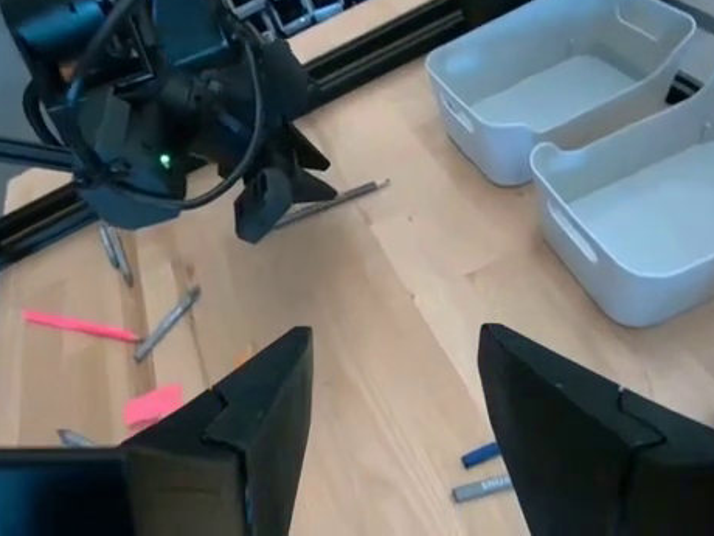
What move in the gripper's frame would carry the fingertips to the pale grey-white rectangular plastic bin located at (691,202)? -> 10.4in to the right; 1.6in down; 11.5in forward.
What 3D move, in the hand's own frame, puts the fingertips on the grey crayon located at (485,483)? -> 3.1in to the right; 7.7in down; 6.2in forward.
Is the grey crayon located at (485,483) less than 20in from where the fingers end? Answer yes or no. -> Yes.
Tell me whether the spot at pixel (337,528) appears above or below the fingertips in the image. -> Below.
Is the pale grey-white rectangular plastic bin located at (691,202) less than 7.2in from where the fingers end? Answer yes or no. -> No.
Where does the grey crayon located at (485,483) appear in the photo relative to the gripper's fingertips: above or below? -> Below.
